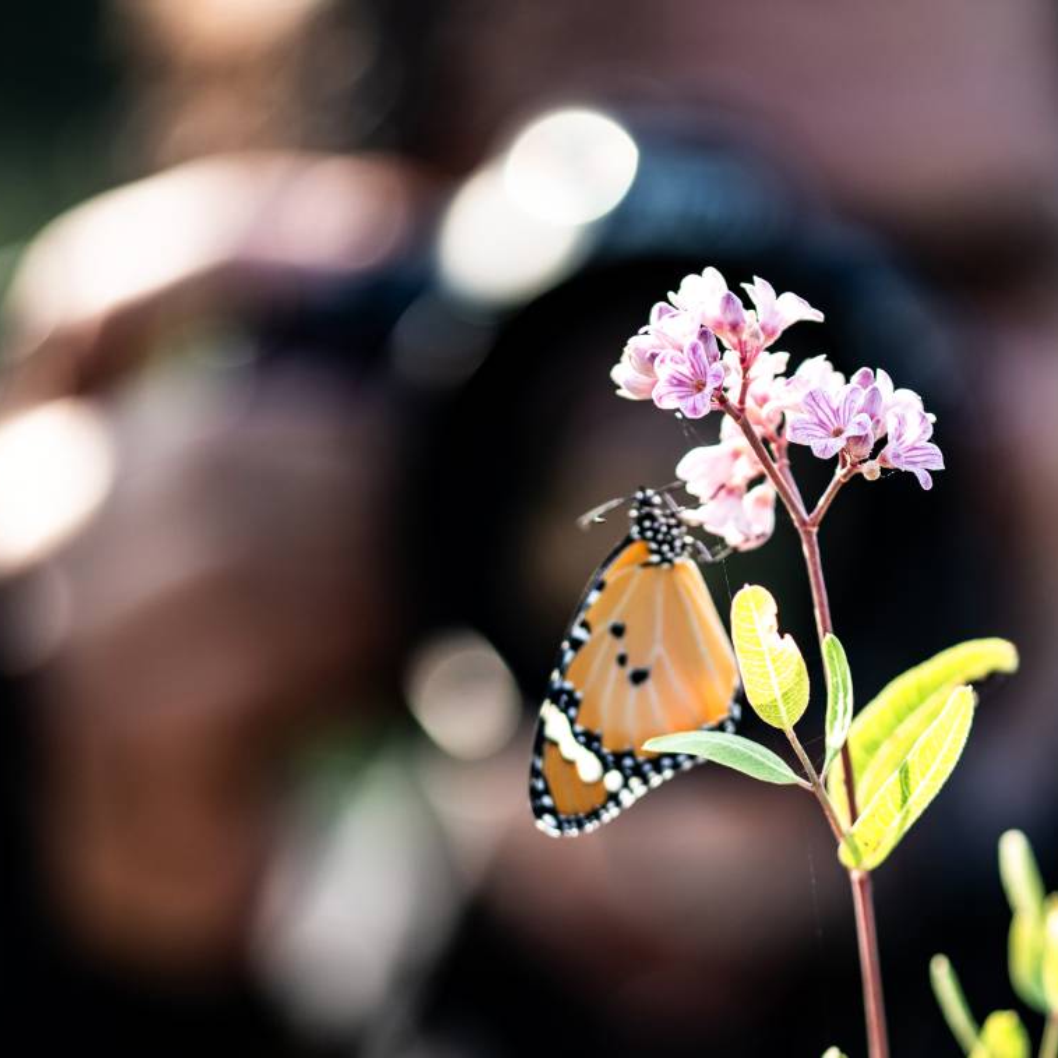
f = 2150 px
depth reading for the flower cluster (inches) ... 10.0
the butterfly distance from viewpoint (inches) ... 11.0
the green leaf @ (907, 704) distance from lens (inches) ... 9.8
